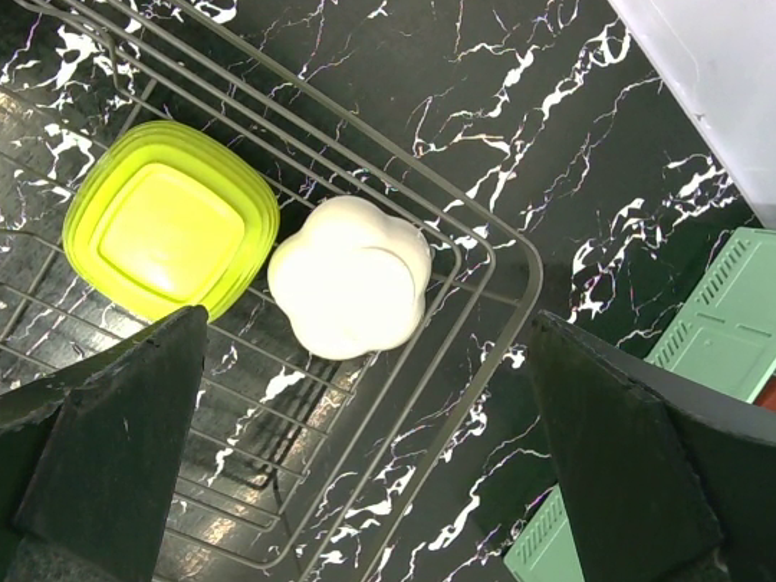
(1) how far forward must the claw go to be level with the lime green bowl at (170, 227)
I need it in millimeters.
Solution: 101 millimeters.
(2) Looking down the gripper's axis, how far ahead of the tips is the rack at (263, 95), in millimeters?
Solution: 209 millimeters.
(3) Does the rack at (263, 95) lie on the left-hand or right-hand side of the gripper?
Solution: Left.
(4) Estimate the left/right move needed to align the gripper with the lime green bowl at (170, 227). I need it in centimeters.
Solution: Left: 9.3 centimeters.
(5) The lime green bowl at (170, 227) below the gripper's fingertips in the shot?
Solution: No.
